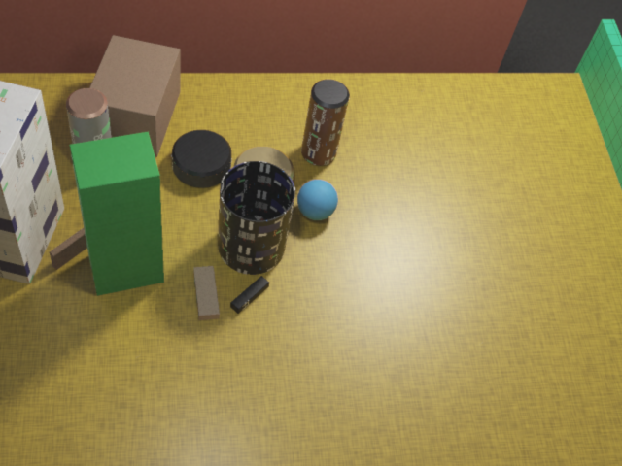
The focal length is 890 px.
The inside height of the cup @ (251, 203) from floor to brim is 12.0 cm.
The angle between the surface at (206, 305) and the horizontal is 0 deg.
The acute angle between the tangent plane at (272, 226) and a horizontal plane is 90 deg.
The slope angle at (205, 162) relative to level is 0 deg.
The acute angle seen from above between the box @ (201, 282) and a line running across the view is 80 deg.
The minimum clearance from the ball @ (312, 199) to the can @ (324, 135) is 5.2 cm.
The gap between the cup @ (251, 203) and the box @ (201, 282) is 2.0 cm.
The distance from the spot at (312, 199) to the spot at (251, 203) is 8.3 cm.
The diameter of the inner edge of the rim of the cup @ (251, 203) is 9.1 cm.
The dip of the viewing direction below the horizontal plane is 56 deg.
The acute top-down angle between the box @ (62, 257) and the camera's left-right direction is 47 deg.
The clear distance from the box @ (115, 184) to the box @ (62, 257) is 1.0 cm.
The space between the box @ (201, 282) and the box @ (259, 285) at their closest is 1.6 cm.
